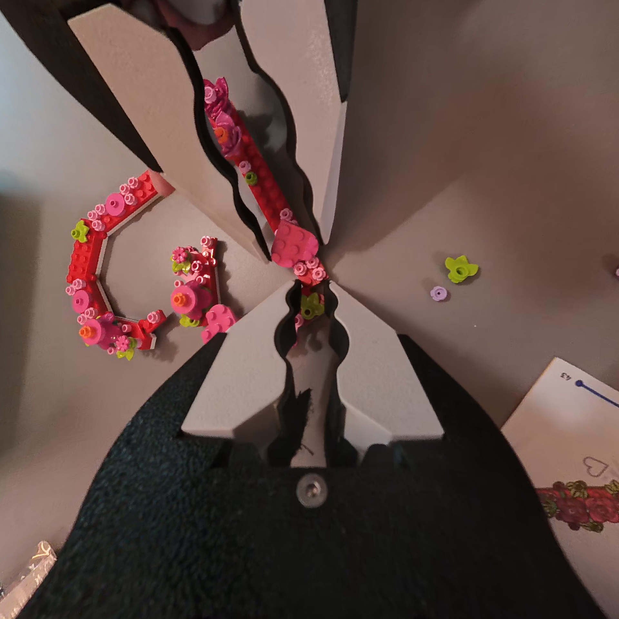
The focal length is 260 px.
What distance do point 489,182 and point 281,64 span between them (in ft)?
0.381

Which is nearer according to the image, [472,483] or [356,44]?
[472,483]

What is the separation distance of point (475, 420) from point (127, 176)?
0.249 meters

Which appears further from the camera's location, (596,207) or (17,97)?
(17,97)

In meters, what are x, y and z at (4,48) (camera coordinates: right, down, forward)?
(-0.262, -0.224, 0.223)

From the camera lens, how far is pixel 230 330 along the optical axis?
0.316ft

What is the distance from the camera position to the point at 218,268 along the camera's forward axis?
0.172 m

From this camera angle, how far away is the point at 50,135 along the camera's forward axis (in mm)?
209

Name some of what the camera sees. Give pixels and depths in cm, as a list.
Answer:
- green leaf [309,304]: 14.4 cm

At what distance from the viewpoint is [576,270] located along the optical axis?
126mm

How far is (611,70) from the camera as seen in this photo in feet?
0.406

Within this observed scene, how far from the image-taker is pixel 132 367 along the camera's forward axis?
18.7cm

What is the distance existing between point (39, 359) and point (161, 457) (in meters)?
0.237

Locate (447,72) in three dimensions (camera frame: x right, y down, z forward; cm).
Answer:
(7.5, -12.9, 14.1)

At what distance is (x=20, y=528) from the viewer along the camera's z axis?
210 millimetres

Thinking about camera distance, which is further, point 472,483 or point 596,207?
point 596,207

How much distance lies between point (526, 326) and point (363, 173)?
0.118 metres

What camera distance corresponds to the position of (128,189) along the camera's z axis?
0.176 m
